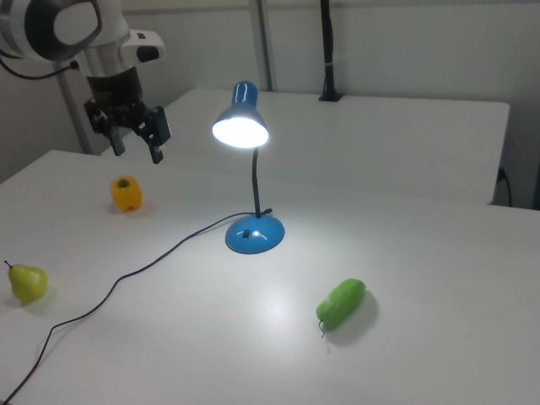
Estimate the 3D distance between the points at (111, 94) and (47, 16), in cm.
17.1
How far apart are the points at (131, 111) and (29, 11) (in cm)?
23.1
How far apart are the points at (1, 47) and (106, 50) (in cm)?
13.4
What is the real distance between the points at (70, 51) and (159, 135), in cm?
20.1
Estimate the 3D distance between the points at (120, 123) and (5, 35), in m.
0.24
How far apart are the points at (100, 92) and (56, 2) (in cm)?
17.1
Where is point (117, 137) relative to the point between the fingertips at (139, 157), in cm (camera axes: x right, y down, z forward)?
-3.7, -3.3, -0.4
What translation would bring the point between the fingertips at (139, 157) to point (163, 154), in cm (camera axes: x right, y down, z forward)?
4.7, -0.2, -2.5
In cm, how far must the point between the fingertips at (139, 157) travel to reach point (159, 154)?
5.5
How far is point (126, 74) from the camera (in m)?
0.78
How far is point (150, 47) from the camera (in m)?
0.76
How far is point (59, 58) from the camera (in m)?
0.66
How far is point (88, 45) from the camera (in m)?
0.72
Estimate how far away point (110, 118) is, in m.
0.83
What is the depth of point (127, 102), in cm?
79.2
